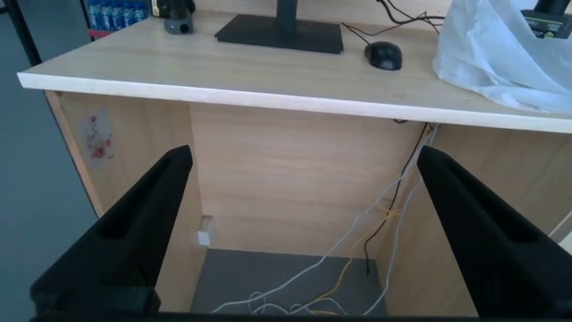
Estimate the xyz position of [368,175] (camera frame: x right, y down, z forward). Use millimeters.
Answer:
(274, 31, 957)

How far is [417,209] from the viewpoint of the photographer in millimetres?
883

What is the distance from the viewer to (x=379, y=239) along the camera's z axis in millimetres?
1107

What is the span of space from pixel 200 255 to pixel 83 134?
31.09 inches

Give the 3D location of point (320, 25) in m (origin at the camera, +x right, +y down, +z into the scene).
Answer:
(0.072, -0.289, 0.596)

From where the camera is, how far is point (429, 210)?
83.0 centimetres

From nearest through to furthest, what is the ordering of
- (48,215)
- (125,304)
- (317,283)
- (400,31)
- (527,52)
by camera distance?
(125,304)
(527,52)
(400,31)
(317,283)
(48,215)

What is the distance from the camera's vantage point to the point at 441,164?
0.116 metres

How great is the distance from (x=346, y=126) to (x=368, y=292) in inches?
25.81

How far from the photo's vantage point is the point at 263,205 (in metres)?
1.054

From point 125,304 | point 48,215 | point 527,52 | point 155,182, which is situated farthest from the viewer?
point 48,215

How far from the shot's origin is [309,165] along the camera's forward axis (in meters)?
0.938

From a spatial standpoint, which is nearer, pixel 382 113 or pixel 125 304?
pixel 125 304

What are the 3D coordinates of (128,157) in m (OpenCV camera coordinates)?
(-0.289, -0.015, 0.533)

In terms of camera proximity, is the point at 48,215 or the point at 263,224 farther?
the point at 48,215

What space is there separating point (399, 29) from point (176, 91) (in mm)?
570

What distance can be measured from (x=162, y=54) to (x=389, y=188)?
0.788 meters

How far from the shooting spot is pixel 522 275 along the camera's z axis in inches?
2.85

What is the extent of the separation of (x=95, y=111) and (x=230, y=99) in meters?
0.235

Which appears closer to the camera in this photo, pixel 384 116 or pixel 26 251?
pixel 384 116

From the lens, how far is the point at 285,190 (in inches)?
39.70

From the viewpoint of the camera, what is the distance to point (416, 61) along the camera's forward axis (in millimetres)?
484
